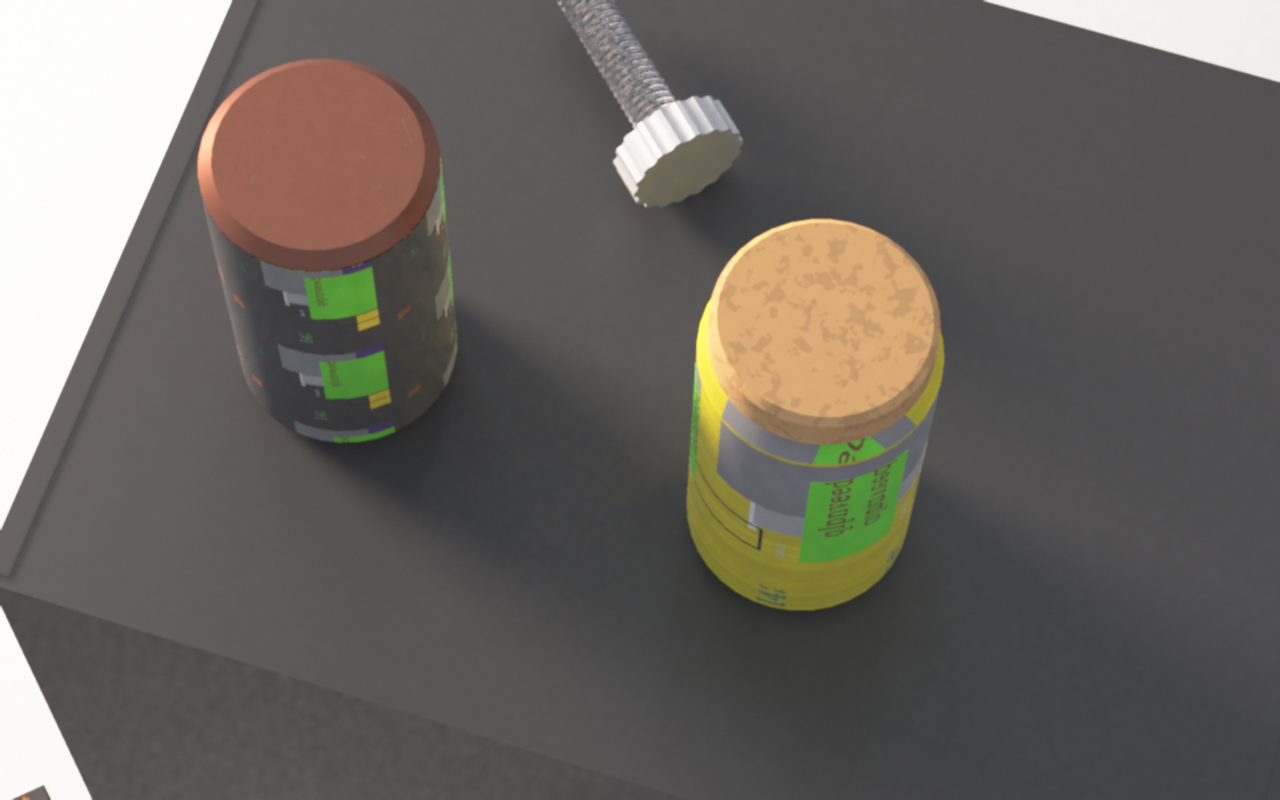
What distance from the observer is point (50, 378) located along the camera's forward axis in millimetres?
1553

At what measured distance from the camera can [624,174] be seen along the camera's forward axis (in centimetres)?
98.0

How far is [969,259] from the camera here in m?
0.99

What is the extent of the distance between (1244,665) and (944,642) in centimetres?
8.8

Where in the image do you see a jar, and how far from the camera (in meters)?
[811,412], 0.822 meters

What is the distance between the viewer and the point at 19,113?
161.5cm

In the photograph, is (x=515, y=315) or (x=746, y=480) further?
(x=515, y=315)

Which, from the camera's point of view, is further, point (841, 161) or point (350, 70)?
point (841, 161)

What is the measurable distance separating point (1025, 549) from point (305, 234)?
0.797ft

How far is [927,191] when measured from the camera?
3.284ft

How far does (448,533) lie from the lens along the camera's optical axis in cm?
95.0

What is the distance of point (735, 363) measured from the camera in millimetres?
828

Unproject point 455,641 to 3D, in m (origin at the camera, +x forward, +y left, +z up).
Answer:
(0.936, 0.054, -0.071)

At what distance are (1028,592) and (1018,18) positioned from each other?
0.20 metres

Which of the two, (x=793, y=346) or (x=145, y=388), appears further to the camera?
(x=145, y=388)

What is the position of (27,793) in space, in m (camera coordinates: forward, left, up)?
(1.416, 0.272, -0.175)

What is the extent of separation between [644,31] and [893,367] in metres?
0.23

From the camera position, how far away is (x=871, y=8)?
3.376ft
